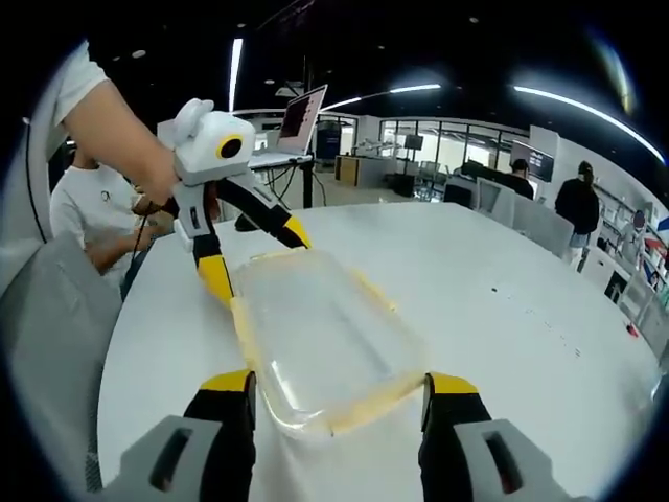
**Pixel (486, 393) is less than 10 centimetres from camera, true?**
No.

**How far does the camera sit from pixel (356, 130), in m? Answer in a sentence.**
The estimated depth of pixel (356, 130) from the camera is 5.553 metres.

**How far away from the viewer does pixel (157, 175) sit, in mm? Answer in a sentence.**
In this image, the depth of pixel (157, 175) is roughly 161 millimetres.

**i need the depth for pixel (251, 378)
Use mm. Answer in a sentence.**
Looking through the camera, pixel (251, 378) is about 95 millimetres away.

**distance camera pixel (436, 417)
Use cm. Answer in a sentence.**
Pixel (436, 417) lies at roughly 6.6 centimetres from the camera.

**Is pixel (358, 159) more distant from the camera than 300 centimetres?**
Yes.

